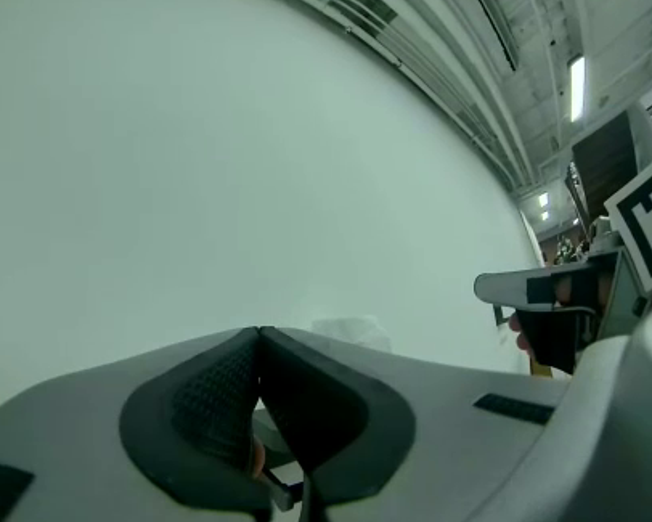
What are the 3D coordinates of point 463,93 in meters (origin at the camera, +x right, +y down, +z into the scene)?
(1.289, -1.350, 1.778)

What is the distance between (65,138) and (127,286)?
0.22 meters

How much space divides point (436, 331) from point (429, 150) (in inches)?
34.56

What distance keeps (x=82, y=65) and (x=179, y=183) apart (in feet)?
0.97

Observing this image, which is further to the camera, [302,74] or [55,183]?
[302,74]

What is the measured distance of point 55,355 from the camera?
0.474 feet

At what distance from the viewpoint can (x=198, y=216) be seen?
0.943 feet

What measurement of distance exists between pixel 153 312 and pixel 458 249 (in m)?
0.98

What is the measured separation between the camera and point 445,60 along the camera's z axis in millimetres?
1320

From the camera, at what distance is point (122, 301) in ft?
0.67

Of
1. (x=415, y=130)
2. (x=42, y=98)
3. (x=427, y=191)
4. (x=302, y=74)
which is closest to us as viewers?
(x=42, y=98)

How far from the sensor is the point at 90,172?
7.57 inches

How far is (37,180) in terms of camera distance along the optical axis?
0.14 meters

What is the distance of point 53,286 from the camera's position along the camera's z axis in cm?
15.3

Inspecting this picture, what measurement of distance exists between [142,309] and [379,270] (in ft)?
1.43

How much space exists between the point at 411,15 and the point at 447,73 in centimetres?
71.8

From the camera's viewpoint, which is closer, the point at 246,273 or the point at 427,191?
the point at 246,273

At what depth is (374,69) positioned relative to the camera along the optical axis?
1109 mm

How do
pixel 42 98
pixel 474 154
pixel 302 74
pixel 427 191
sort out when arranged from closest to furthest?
pixel 42 98, pixel 302 74, pixel 427 191, pixel 474 154

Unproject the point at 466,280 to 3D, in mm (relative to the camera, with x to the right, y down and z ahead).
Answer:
(516, 82, 895)

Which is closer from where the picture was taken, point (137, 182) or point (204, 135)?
point (137, 182)

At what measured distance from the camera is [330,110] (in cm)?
61.0

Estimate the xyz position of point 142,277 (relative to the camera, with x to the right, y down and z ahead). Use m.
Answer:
(-0.202, 0.027, 0.224)
